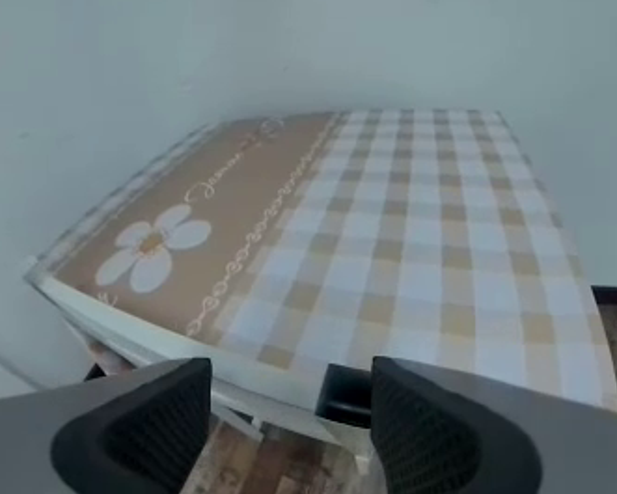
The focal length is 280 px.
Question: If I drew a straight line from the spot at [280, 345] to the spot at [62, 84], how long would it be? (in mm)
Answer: Looks like 1121 millimeters.

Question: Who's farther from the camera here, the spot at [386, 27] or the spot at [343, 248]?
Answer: The spot at [386, 27] is more distant.

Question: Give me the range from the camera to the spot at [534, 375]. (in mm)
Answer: 181 millimeters.

